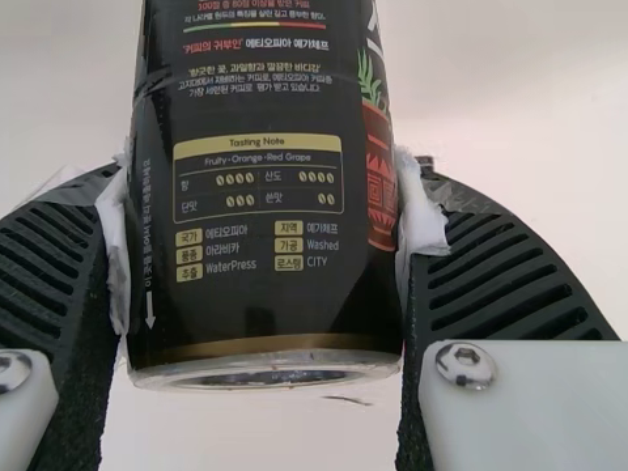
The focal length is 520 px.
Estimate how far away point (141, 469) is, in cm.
27.6
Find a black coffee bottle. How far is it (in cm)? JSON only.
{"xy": [262, 117], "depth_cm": 9.6}
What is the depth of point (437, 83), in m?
0.266
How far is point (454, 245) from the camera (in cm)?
9.0
